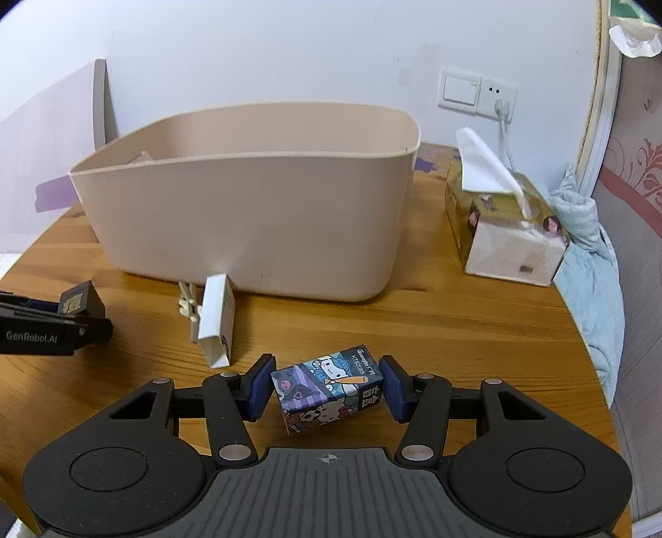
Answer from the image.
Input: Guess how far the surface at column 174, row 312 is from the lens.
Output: About 22.7cm.
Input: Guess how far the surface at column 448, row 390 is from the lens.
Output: About 8.6cm.
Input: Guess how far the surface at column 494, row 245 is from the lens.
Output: About 23.4cm.
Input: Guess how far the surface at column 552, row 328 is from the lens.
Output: About 21.2cm.
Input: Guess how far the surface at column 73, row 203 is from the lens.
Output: About 60.5cm.
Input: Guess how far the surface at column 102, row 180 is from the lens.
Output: About 16.6cm.
